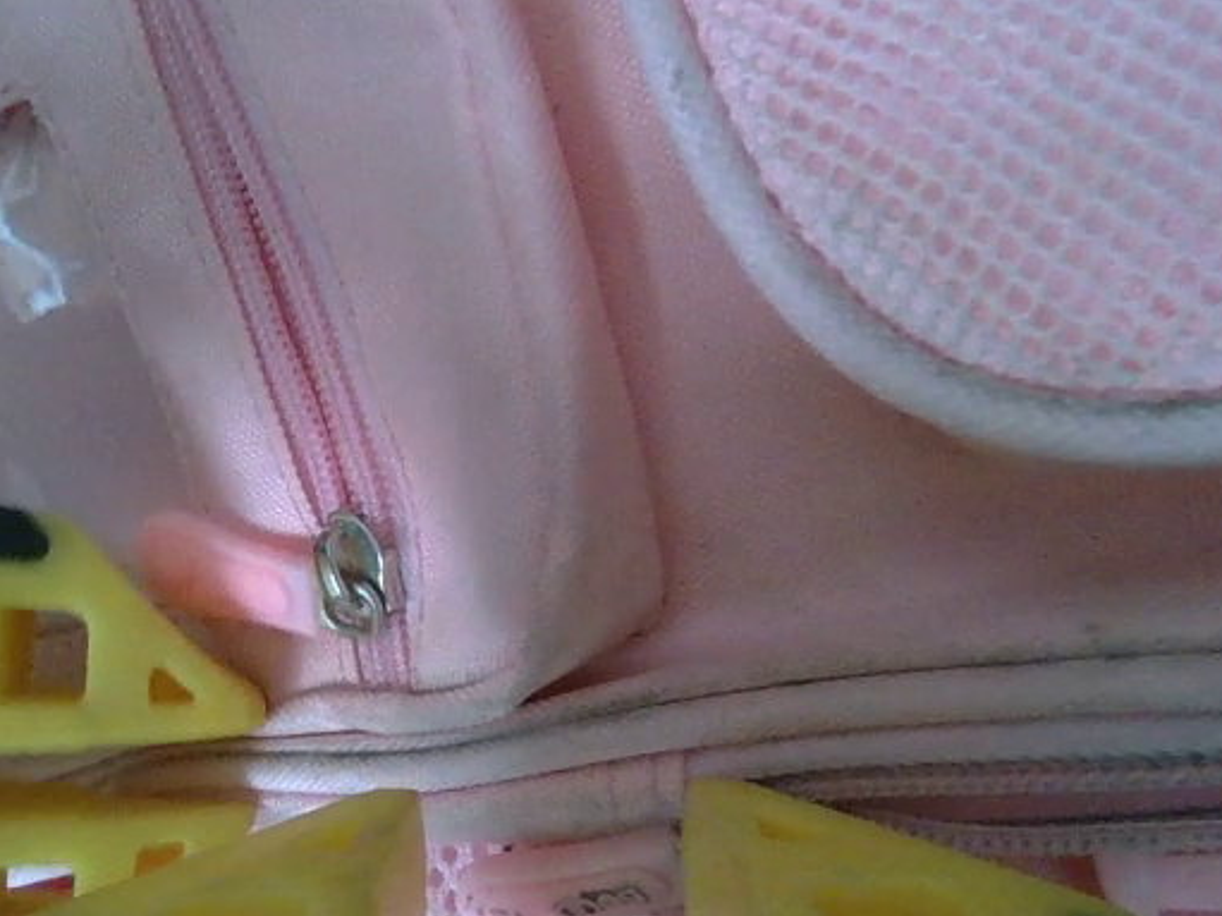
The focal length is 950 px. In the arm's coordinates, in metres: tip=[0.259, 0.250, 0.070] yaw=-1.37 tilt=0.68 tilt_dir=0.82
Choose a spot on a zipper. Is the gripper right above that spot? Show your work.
Zipper: pixel (283, 290)
Spot straight below the gripper: (579, 816)
Gap right in the image ≈ -0.030 m
Gap up in the image ≈ 0.058 m
Image right, in the arm's axes = (cos(yaw), sin(yaw)) = (cos(-1.37), sin(-1.37)) = (0.199, -0.980)
Image up, in the arm's axes = (-sin(yaw), cos(yaw)) = (0.980, 0.199)
Move = gap right × image right + gap up × image up = -0.030 × (0.199, -0.980) + 0.058 × (0.980, 0.199) = (0.051, 0.041) m
New position = tip + move = (0.259, 0.250) + (0.051, 0.041) = (0.310, 0.291) m
Length of the move = √(0.051² + 0.041²) = 0.065 m
Lined up (within 0.02 m)? 0.065 ≥ 0.02, so no
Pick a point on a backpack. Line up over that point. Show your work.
Backpack: pixel (634, 345)
Spot straight below the gripper: (579, 816)
Gap right in the image ≈ 0.009 m
Gap up in the image ≈ 0.048 m
Image right, in the arm's axes = (cos(yaw), sin(yaw)) = (cos(-1.37), sin(-1.37)) = (0.199, -0.980)
Image up, in the arm's axes = (-sin(yaw), cos(yaw)) = (0.980, 0.199)
Move = gap right × image right + gap up × image up = 0.009 × (0.199, -0.980) + 0.048 × (0.980, 0.199) = (0.049, 0.001) m
New position = tip + move = (0.259, 0.250) + (0.049, 0.001) = (0.308, 0.251) m
Length of the move = √(0.049² + 0.001²) = 0.049 m
Lined up before the move (within 0.02 m)? 0.049 ≥ 0.02, so no
